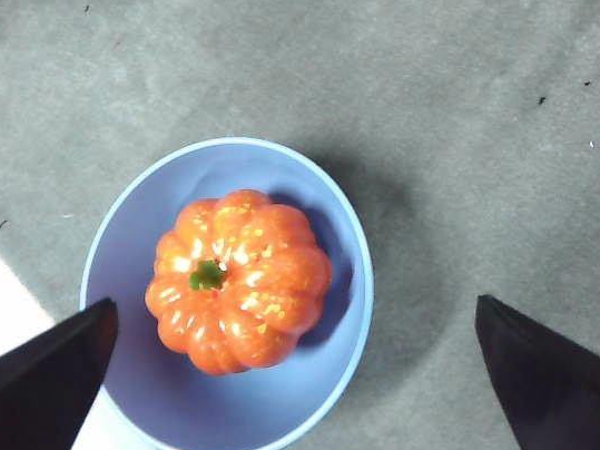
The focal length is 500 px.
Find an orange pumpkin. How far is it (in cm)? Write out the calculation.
Position in the image: (238, 285)
Edges: (189, 356), (288, 205)
Size in the image = √((288 - 189)² + (356 - 205)²) = 181 px
Real size ≈ 7.7 cm
Depth = focal length × real size / size in the image = 500 × 7.7 / 181 = 21.3 cm
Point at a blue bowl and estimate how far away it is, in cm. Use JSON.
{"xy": [196, 416], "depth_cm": 22.5}
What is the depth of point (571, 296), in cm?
22.3
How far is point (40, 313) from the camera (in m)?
0.304
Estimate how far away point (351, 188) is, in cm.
26.5
